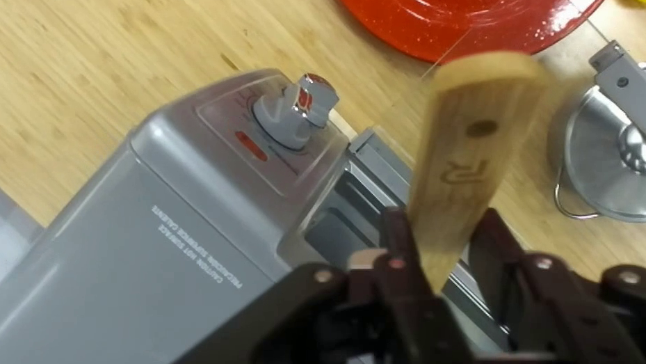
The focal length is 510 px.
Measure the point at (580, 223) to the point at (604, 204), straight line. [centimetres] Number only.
6.9

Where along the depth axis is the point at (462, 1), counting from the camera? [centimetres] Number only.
42.2

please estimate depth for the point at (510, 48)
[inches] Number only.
16.0

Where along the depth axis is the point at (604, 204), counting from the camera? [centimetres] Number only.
38.4

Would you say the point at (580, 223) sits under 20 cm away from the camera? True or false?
False

